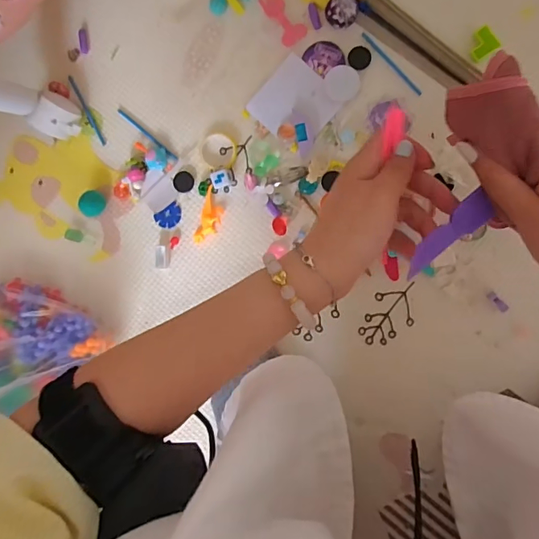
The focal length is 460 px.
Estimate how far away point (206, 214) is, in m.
0.447
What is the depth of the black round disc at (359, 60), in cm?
42.1
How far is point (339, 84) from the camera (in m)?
0.422
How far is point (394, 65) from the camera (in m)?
0.421
